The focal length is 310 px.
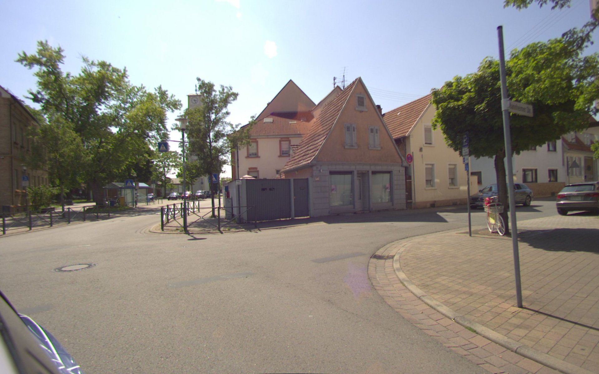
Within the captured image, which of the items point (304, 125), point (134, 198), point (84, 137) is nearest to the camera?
point (84, 137)

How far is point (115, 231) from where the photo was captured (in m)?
14.0

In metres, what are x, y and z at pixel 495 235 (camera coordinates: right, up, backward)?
(5.86, -1.40, -9.06)

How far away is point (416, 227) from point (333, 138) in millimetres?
6870

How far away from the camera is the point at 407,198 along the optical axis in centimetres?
1941

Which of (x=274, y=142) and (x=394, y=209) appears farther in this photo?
(x=274, y=142)

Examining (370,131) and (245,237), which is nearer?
(245,237)

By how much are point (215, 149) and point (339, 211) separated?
25.7 feet

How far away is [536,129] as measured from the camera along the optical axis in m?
8.43

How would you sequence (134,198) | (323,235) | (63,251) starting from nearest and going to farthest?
(63,251) < (323,235) < (134,198)

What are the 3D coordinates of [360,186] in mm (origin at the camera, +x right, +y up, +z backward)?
(3920, -19, -18466)

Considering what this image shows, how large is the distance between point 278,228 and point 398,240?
5563 millimetres

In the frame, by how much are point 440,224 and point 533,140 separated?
4.36 metres

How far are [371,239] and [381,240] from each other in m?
0.30

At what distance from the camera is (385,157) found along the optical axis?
61.1 ft

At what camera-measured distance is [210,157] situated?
1832cm

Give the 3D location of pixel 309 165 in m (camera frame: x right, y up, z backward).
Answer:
(0.77, 1.02, -16.13)

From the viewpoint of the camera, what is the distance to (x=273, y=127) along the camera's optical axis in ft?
118

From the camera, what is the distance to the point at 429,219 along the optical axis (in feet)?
45.6

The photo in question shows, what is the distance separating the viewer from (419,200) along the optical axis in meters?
19.9

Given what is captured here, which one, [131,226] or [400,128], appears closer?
[131,226]

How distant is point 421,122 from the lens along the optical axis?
20.3 meters

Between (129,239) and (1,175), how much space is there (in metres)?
22.8
